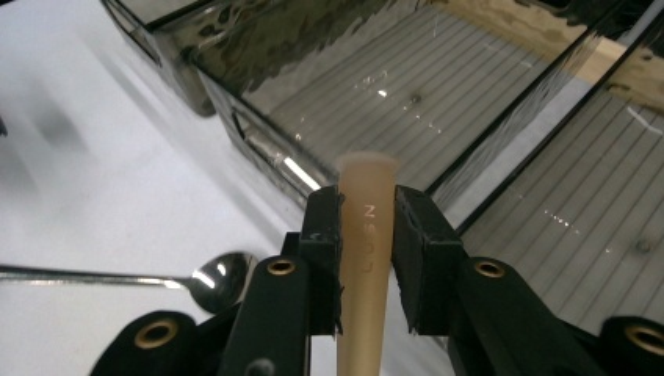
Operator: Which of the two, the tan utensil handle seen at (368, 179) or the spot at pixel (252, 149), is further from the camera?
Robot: The spot at pixel (252, 149)
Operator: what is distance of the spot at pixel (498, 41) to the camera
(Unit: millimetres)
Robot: 303mm
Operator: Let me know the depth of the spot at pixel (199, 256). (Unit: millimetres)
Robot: 212mm
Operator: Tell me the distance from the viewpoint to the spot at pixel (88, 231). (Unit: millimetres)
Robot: 226mm
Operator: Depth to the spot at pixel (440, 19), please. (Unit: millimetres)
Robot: 321mm
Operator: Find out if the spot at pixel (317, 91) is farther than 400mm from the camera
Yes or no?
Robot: No
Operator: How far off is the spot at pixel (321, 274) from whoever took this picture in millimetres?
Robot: 71mm
